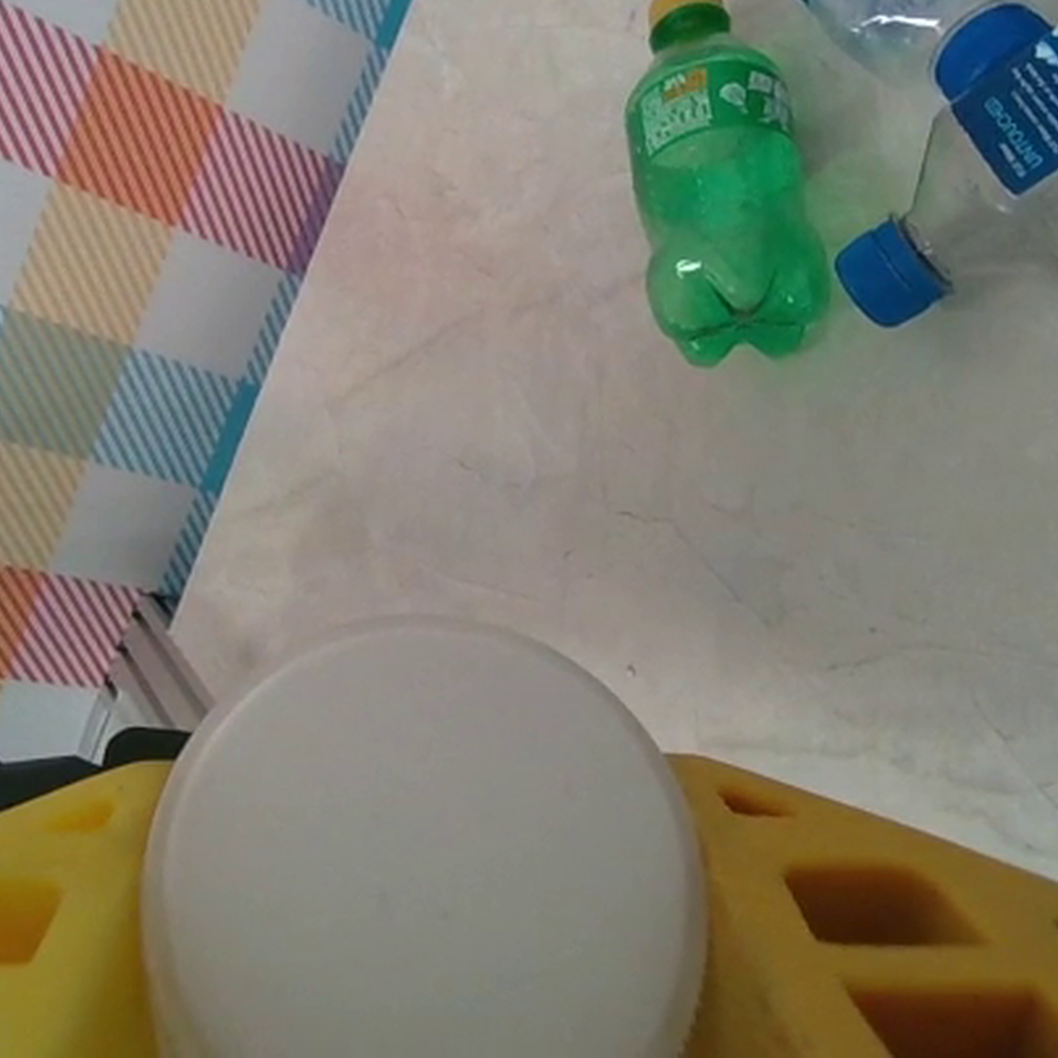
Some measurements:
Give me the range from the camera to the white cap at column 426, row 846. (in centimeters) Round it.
7 cm
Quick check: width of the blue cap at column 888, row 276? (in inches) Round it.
1 in
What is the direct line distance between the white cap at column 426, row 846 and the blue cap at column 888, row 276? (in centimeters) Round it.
29 cm
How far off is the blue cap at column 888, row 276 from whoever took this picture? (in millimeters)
311 mm
